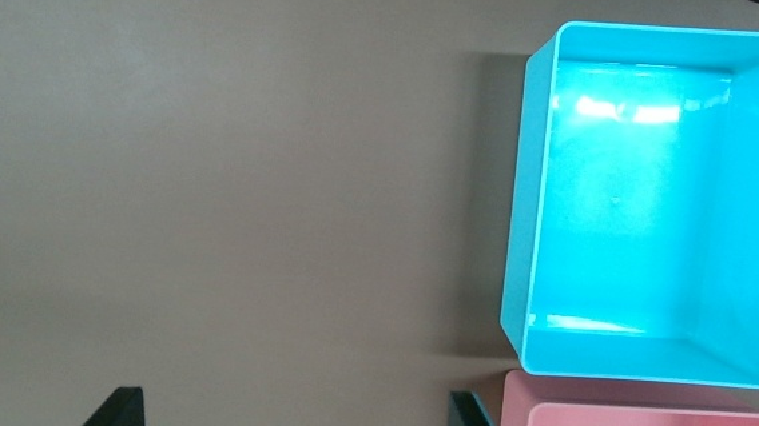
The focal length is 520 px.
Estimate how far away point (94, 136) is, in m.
0.56
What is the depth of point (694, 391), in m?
0.54
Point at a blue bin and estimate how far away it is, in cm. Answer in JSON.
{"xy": [632, 279], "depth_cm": 56.8}
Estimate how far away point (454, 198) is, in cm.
56.0
